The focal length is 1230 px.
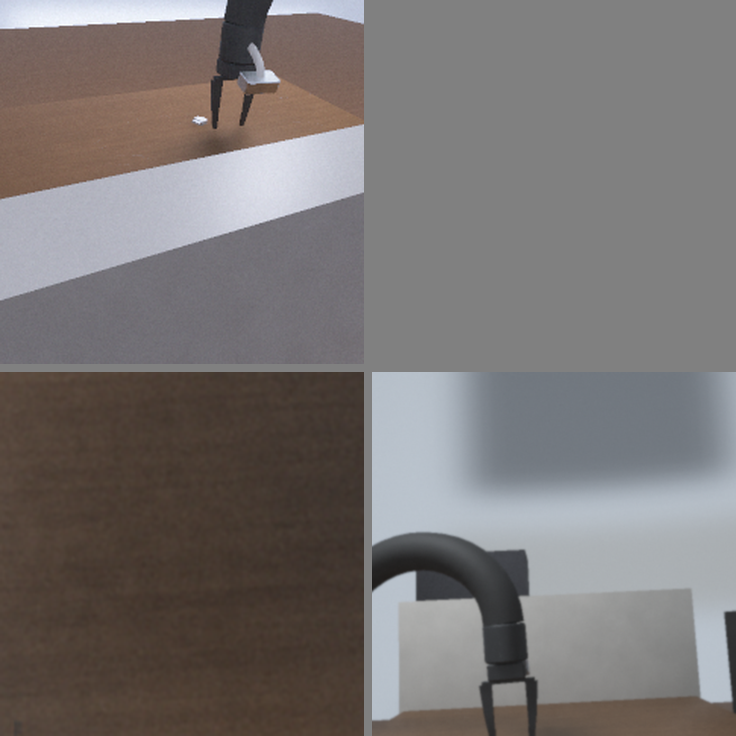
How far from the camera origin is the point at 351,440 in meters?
0.12

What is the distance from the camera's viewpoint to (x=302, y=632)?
0.398 feet

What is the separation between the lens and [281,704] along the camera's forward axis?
123mm

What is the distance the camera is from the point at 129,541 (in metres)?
0.12
